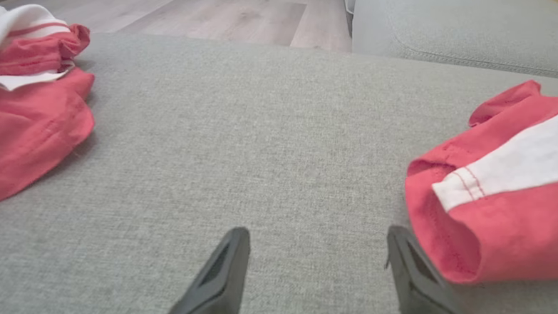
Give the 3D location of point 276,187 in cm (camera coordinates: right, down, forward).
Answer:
(-0.1, 1.6, 18.2)

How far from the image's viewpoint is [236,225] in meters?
0.161

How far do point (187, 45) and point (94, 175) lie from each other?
0.221 meters

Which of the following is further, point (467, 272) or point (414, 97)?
point (414, 97)

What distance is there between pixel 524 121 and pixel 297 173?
117 mm

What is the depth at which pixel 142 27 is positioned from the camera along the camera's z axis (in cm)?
167.7

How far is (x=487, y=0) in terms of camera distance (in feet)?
2.426

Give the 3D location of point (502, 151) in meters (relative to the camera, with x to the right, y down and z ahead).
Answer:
(0.098, -0.003, 0.145)

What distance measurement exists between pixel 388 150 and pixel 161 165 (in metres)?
0.130

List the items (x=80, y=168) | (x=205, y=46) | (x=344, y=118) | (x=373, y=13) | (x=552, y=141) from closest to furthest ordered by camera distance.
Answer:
1. (x=552, y=141)
2. (x=80, y=168)
3. (x=344, y=118)
4. (x=205, y=46)
5. (x=373, y=13)

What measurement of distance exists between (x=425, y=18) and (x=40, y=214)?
2.174 ft

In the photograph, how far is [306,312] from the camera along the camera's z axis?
5.00 inches

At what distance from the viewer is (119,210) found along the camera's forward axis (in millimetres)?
170

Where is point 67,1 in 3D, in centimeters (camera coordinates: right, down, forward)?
(-105.7, -77.1, 196.5)

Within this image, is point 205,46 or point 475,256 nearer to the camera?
point 475,256

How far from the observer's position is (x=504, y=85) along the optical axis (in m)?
0.309

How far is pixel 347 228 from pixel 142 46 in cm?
29.8

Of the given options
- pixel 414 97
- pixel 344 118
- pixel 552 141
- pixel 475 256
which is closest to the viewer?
pixel 475 256

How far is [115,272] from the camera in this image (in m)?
0.143

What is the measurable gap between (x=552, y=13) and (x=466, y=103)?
26.11 inches

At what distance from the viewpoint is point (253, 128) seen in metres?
0.227

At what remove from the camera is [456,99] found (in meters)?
0.271

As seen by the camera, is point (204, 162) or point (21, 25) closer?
point (204, 162)
